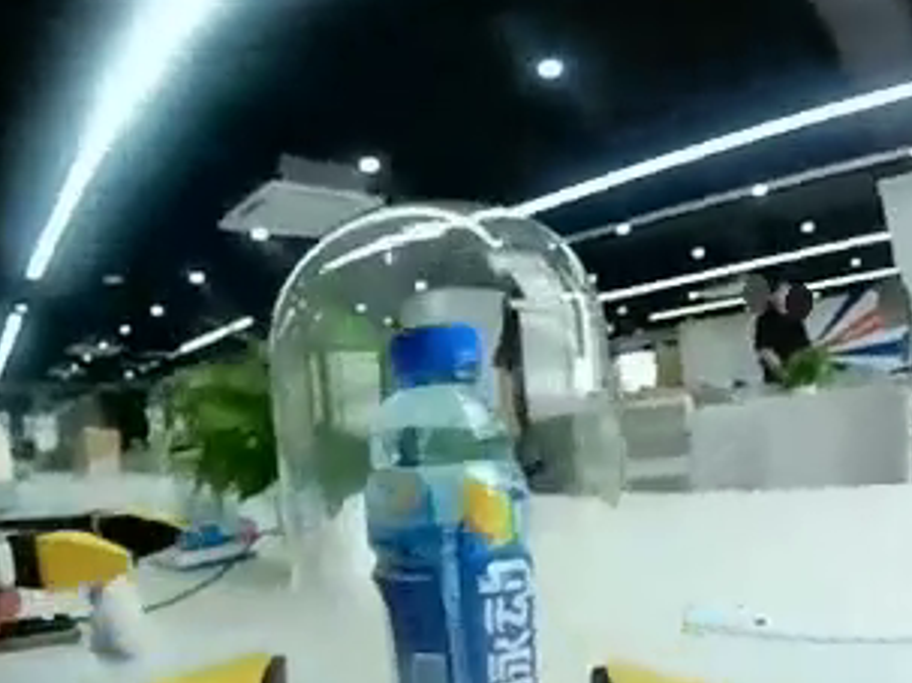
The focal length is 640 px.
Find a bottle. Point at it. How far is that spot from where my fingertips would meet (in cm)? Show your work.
Where the fingertips would meet: at (495, 621), depth ≈ 12.8 cm
Bottle: at (446, 491), depth ≈ 24.6 cm
Forward = object depth - fingertip depth = 24.6 - 12.8 = 11.8 cm
Right of the fingertips ≈ -1.0 cm
Down from the fingertips ≈ -0.4 cm
Total distance = √(forward² + right² + down²) = √(11.8² + (-1.0)² + (-0.4)²) = 11.8 cm
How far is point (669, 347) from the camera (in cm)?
520.0
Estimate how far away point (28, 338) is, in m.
5.213
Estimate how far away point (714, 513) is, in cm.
89.8
